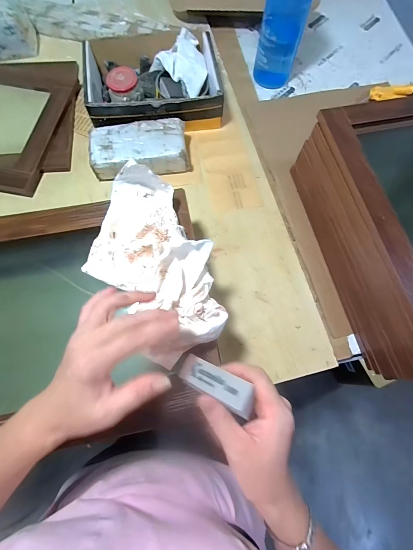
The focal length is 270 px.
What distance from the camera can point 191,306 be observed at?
350 millimetres

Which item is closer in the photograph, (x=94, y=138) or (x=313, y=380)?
(x=94, y=138)

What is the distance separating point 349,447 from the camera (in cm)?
124.8

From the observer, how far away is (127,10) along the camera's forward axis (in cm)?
81.1

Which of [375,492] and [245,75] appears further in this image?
[375,492]

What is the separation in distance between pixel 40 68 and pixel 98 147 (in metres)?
0.428

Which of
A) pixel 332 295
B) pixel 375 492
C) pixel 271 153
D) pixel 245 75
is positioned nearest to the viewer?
pixel 332 295

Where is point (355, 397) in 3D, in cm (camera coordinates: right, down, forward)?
(71.0, 58.6, 128.2)

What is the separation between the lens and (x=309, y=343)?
20.04 inches

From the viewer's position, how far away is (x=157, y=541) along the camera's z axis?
0.772 feet

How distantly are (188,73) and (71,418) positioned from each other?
74.2 cm

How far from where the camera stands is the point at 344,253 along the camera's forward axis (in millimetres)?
517

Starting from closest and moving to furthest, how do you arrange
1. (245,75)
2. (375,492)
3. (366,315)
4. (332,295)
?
1. (366,315)
2. (332,295)
3. (245,75)
4. (375,492)

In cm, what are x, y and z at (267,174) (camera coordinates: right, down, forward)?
(15.1, -24.6, 65.8)

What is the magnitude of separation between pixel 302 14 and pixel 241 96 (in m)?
0.205

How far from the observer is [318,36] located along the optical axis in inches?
33.01

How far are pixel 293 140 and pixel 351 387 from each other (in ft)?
3.841

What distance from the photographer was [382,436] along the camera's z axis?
4.085 feet

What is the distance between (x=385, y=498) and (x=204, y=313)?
1479mm

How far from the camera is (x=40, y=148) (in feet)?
2.013

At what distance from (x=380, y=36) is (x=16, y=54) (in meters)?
1.089

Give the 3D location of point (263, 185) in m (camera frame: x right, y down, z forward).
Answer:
(0.131, -0.207, 0.621)

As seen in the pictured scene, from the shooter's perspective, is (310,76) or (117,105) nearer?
(117,105)
